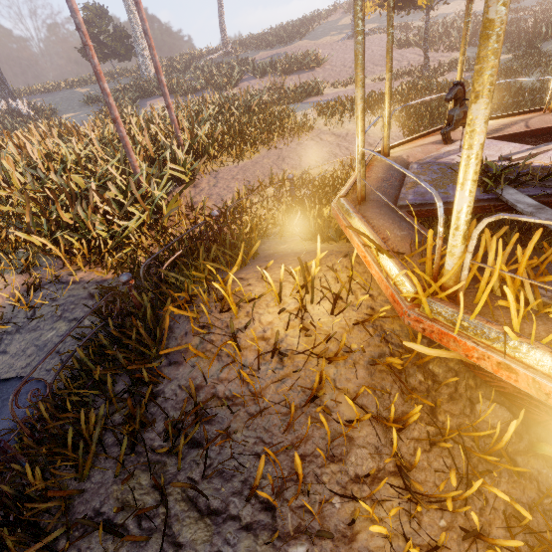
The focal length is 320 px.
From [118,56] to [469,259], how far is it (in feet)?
128

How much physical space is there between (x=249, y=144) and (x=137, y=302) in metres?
6.44

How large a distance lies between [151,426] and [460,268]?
262 cm

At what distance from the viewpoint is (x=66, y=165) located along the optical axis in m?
7.75

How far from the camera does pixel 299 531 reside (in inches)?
78.5

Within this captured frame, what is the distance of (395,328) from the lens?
276 cm

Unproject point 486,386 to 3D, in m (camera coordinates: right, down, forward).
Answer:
(1.59, 0.83, 2.39)

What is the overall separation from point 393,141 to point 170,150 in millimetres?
6072

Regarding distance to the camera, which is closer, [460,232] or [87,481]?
[460,232]

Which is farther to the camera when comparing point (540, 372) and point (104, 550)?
point (104, 550)

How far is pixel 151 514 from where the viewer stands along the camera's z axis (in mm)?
2112

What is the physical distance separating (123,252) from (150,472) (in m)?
4.60

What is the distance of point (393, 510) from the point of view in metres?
1.70

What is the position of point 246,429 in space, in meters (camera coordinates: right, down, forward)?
(-0.23, 1.17, 2.44)

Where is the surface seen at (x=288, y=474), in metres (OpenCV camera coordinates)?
(0.09, 1.37, 2.20)

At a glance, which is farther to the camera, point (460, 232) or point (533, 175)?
point (533, 175)

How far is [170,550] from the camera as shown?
1967 mm

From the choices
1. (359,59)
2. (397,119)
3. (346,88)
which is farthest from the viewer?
(346,88)

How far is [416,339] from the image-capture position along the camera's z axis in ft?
8.23

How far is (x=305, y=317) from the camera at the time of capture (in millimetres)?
2941

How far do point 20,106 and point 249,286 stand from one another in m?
29.7

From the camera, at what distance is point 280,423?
242 cm

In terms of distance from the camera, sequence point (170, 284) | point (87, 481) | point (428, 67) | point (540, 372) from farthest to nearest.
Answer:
point (428, 67)
point (170, 284)
point (87, 481)
point (540, 372)
